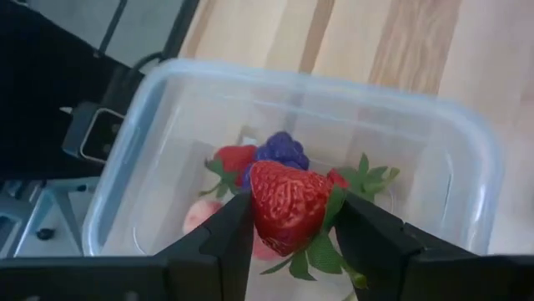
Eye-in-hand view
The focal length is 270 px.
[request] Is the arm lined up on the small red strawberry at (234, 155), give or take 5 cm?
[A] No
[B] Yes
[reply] [B]
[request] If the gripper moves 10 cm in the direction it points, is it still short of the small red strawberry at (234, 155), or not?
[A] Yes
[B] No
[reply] [B]
